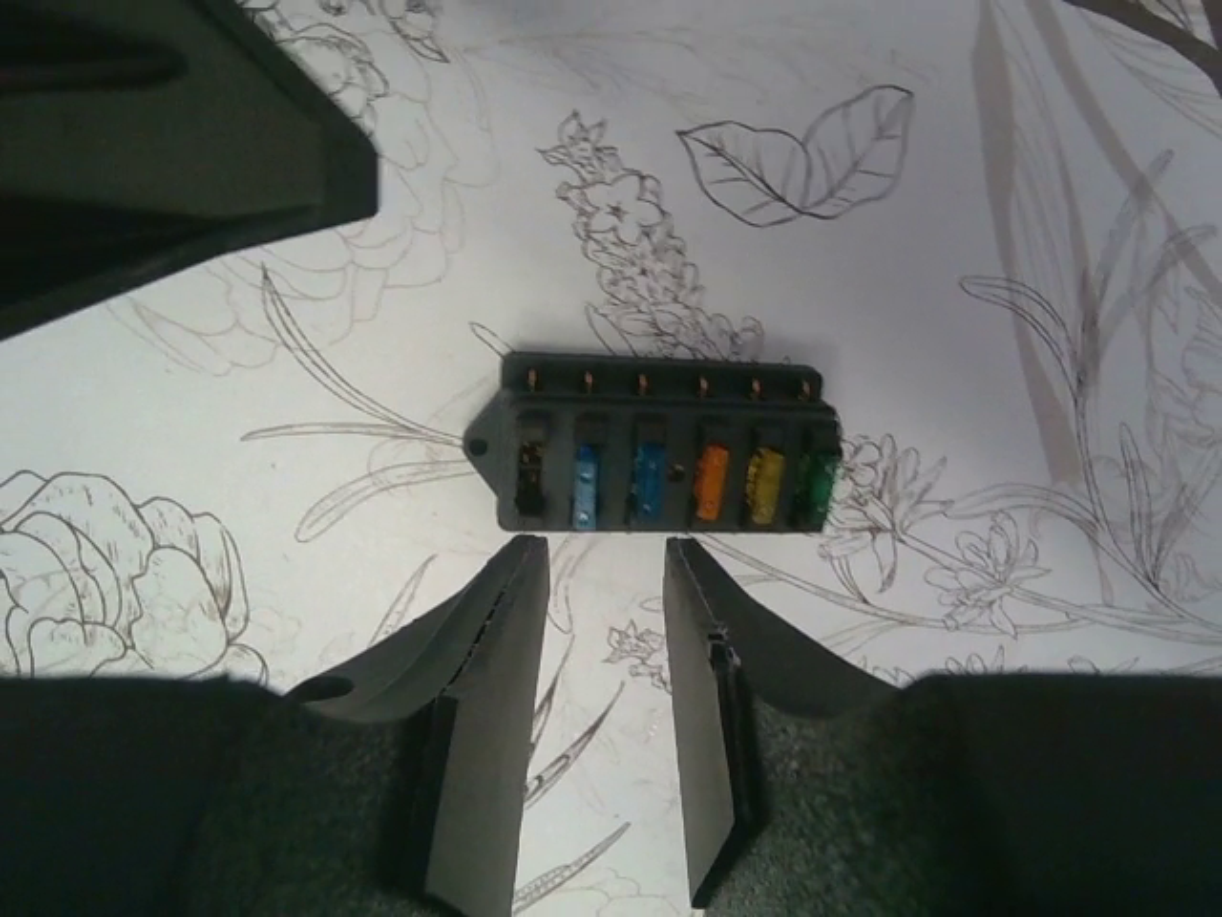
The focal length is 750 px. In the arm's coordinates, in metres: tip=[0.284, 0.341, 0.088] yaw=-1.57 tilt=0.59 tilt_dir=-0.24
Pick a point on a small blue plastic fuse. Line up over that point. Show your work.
Small blue plastic fuse: pixel (587, 457)
Spot straight below the gripper: (565, 476)
Error right in the image ≈ 0.005 m
Error up in the image ≈ 0.006 m
Image right, in the arm's axes = (cos(yaw), sin(yaw)) = (cos(-1.57), sin(-1.57)) = (0.001, -1.000)
Image up, in the arm's axes = (-sin(yaw), cos(yaw)) = (1.000, 0.001)
Move = error right × image right + error up × image up = 0.005 × (0.001, -1.000) + 0.006 × (1.000, 0.001) = (0.006, -0.005) m
Goal = tip + move = (0.284, 0.341) + (0.006, -0.005) = (0.290, 0.336) m
Distance to move = √(0.006² + (-0.005)²) = 0.008 m
Lined up before moving (within 0.02 m)? 0.008 < 0.02, so yes
